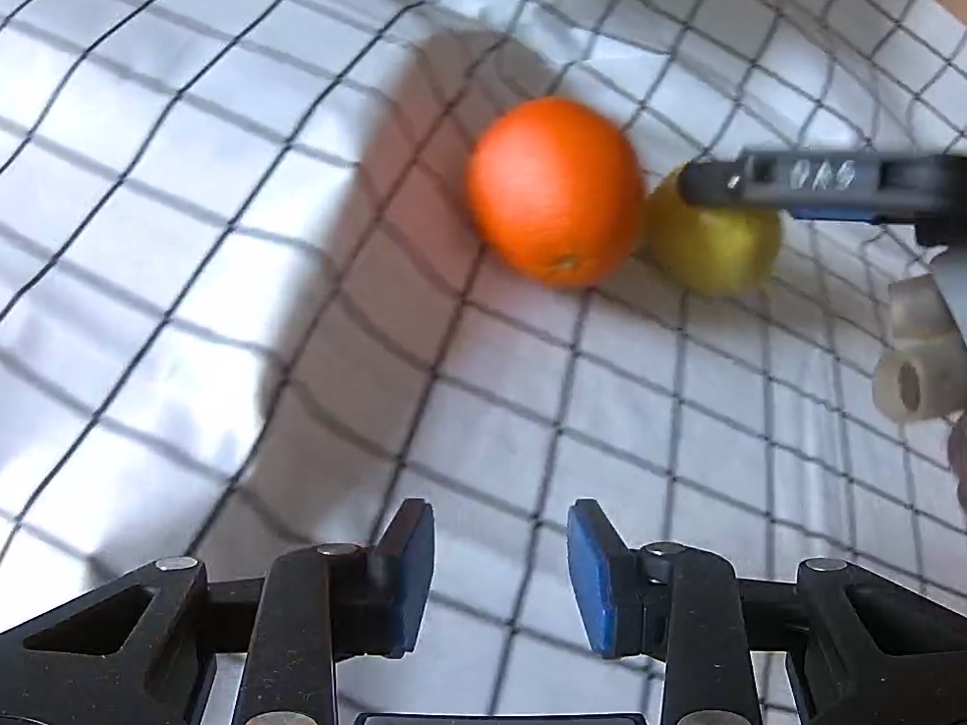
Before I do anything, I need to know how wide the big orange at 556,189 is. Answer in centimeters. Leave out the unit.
6.7
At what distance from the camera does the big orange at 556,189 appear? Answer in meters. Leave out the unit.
0.258
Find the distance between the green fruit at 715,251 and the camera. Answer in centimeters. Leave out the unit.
30.3
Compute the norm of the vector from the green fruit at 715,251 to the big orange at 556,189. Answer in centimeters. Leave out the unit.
8.7
